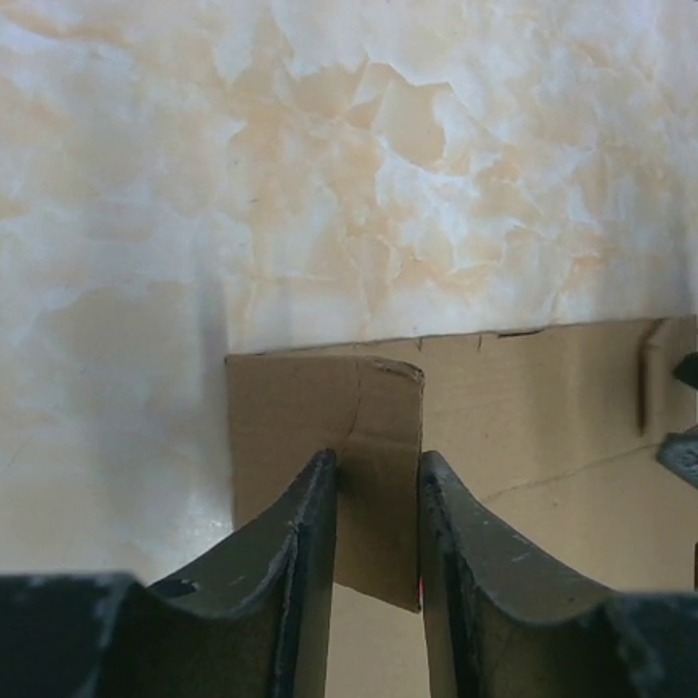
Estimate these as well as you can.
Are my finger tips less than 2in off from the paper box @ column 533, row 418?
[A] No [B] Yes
[A] No
